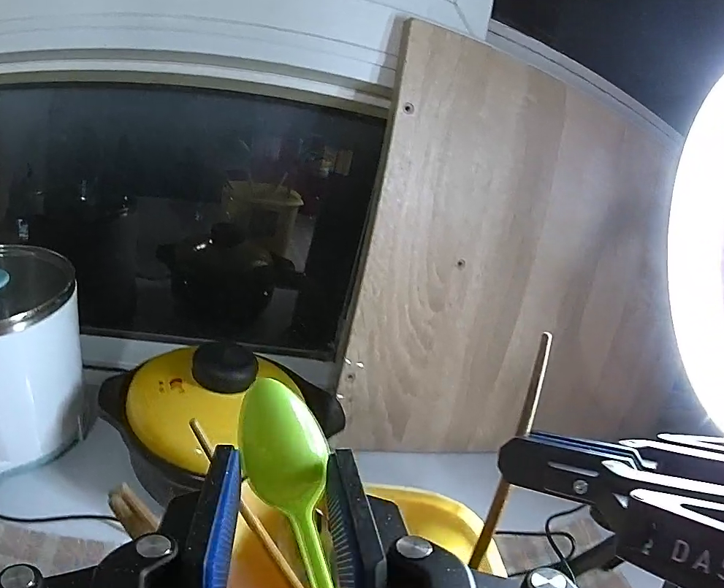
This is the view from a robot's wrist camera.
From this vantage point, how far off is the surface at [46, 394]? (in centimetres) 27.4 centimeters.
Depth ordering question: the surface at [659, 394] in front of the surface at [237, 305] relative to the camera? No.
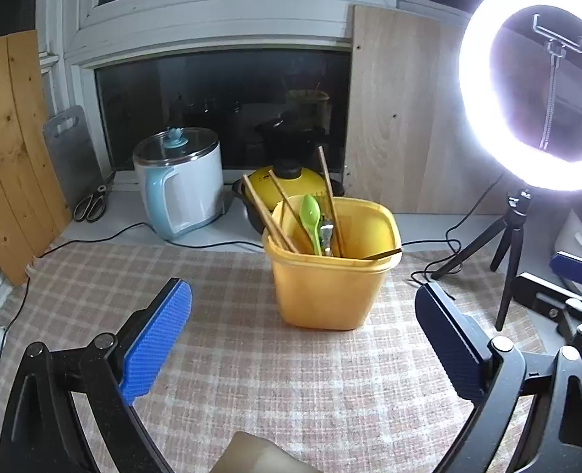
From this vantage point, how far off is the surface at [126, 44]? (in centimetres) 39.8 centimeters.
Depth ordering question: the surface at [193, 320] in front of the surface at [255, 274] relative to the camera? Yes.
